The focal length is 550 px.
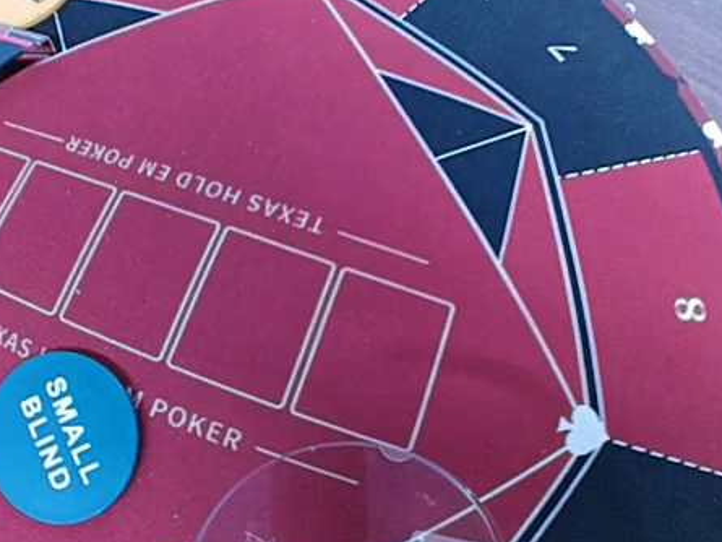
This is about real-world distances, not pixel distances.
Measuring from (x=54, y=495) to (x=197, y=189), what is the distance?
10.1 cm

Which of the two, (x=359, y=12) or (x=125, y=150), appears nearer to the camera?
(x=125, y=150)

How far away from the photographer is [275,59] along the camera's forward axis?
0.618ft

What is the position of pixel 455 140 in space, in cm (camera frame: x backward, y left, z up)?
(-18.5, -3.2, 4.5)

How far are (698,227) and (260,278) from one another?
165 millimetres

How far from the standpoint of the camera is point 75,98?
173mm

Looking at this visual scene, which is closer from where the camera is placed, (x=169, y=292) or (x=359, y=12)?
(x=169, y=292)

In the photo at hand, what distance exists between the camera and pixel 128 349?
0.146 meters

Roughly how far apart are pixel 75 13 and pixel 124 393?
0.514ft

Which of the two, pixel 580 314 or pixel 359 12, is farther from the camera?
pixel 359 12

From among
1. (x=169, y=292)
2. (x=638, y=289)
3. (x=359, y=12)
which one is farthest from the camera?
(x=359, y=12)

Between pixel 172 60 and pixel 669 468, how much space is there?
22.2cm

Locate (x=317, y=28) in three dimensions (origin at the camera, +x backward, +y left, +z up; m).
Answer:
(-0.196, 0.016, 0.093)

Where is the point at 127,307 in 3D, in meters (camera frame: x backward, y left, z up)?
(-0.150, 0.068, -0.010)

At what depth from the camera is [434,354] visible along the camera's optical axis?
157 mm

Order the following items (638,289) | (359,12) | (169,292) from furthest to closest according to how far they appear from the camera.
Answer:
(359,12), (638,289), (169,292)

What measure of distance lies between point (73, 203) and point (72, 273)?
24 millimetres

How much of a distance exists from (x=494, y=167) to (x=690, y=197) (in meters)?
0.087

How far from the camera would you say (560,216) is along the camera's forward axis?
180mm

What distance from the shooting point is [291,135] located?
17.7 centimetres

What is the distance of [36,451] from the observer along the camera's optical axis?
129 millimetres

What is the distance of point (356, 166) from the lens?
17.6cm

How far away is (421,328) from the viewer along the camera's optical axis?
0.523 ft
